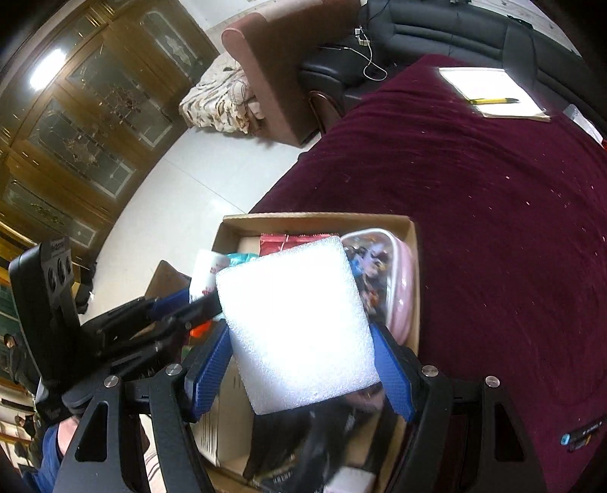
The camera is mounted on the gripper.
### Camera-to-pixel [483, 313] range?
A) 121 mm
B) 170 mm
B) 170 mm

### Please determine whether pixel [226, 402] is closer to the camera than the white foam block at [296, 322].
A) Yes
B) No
B) No

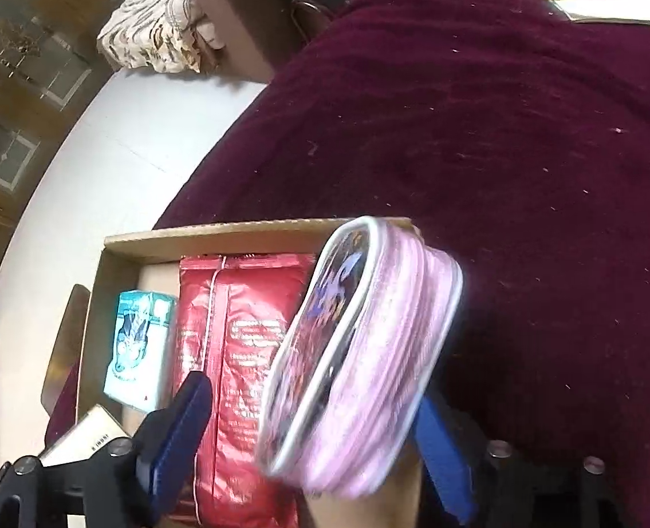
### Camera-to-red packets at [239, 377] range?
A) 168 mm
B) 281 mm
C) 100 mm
A) 168 mm

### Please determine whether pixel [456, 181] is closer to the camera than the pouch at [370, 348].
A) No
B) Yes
A) No

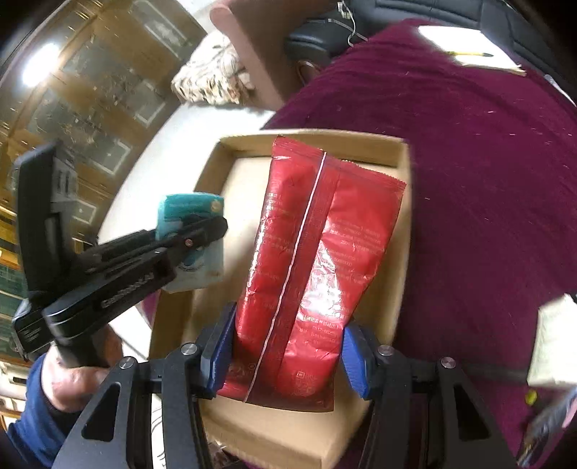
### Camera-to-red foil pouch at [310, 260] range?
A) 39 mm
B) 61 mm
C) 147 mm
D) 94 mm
D) 94 mm

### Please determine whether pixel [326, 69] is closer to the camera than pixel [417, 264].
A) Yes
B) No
B) No

